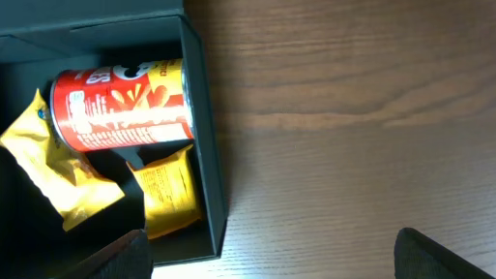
Question: Is the box located at column 73, row 16 closer to the image's right edge than to its left edge?
Answer: no

Question: Which way, left or right, would I slide the gripper in a photo edit to move it away from the yellow packet located at column 80, row 193?
Answer: right

